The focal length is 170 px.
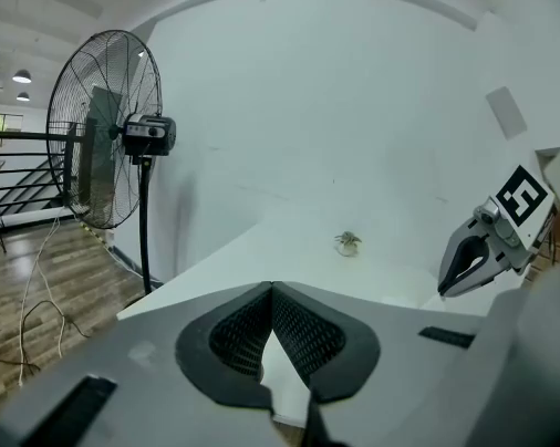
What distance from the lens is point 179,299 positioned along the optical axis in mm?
241

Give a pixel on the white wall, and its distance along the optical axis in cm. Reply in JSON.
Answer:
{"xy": [375, 94], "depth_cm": 48.6}

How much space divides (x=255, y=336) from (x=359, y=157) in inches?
25.39

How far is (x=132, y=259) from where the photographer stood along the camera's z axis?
1.030 metres

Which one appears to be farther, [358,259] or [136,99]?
[136,99]

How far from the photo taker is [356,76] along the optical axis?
0.481 metres

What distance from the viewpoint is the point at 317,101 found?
544 mm

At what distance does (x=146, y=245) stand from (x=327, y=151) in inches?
34.43

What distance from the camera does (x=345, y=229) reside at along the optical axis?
637 mm

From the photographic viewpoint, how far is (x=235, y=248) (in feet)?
1.503

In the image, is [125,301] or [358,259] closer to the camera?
[358,259]

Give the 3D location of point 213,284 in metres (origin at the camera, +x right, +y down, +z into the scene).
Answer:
(-0.125, 0.120, 0.300)

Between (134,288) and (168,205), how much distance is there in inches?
27.99

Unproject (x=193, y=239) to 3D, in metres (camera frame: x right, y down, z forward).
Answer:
(-0.455, 0.094, 0.823)

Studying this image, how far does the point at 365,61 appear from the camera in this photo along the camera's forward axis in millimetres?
452

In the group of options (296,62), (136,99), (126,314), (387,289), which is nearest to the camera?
(126,314)

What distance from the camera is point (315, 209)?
0.646m

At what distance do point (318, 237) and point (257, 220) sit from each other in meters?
0.261
